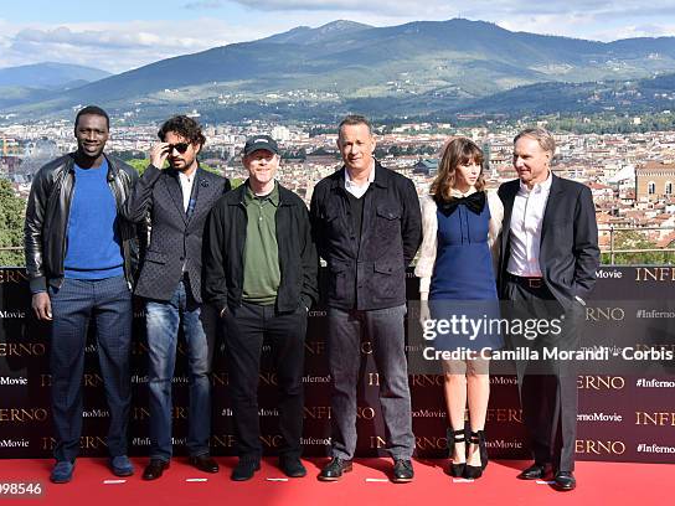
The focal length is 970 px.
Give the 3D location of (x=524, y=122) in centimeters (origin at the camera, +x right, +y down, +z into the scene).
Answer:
(1486, -1042, 7690)

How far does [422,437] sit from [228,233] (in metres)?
1.38

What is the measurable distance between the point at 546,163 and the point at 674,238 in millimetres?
19239

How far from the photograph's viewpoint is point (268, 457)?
450 cm

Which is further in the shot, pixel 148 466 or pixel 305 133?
pixel 305 133

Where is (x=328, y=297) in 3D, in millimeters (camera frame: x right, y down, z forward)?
(-39, 184, 4039)

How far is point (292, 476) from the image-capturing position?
13.8 feet

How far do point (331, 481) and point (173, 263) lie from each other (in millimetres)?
1156

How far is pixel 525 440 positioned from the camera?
444cm

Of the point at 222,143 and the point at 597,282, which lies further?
the point at 222,143

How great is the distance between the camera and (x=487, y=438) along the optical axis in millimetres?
4494

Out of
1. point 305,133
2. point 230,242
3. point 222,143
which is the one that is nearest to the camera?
point 230,242

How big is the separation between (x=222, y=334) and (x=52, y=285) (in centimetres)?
75

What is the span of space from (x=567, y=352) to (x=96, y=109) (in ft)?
7.25

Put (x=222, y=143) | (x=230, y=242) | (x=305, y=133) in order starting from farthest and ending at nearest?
(x=305, y=133), (x=222, y=143), (x=230, y=242)

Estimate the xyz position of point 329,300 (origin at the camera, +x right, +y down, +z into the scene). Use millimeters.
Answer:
(-34, 199, 4027)

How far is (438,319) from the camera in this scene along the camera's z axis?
3.97m

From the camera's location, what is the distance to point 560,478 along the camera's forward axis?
4033 millimetres

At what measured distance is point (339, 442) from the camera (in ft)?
13.7

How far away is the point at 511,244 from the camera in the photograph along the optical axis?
13.0 ft

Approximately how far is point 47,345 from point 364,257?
1621 millimetres

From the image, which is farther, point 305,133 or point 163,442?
point 305,133

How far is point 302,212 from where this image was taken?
4008 mm
